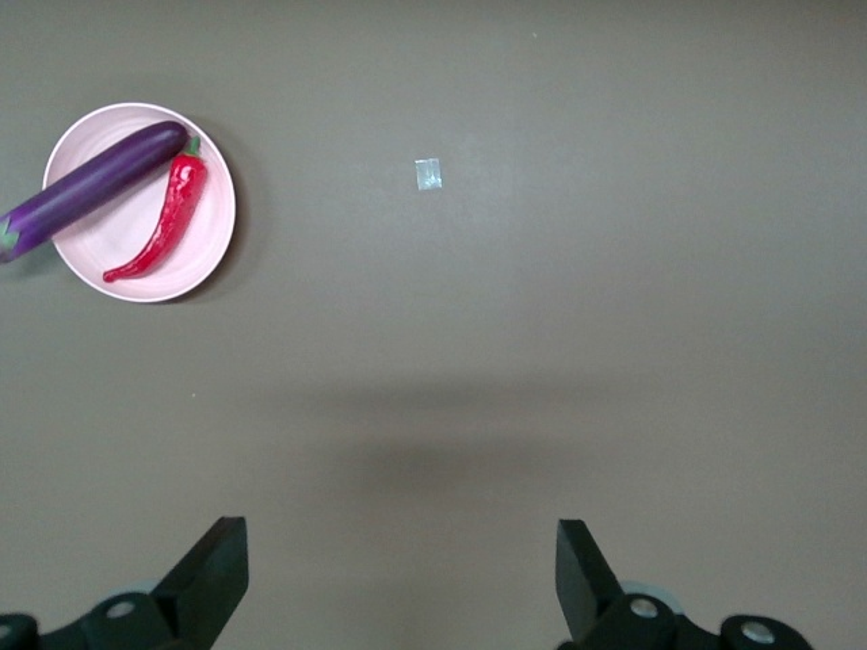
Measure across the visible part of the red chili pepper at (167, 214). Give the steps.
Real span ~ 14.4 cm
Endpoints: (130, 276), (201, 159)
Span in the image = sqrt((201 - 130)**2 + (276 - 159)**2) = 137 px
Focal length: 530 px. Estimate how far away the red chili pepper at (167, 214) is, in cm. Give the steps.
Distance = focal length * real span / span in the image = 530 * 14.4 / 137 = 55.7 cm
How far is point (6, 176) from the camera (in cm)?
55.4
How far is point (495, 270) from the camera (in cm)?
55.0
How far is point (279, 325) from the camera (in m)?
0.56
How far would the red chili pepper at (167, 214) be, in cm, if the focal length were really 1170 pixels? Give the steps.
Distance = focal length * real span / span in the image = 1170 * 14.4 / 137 = 123.0 cm
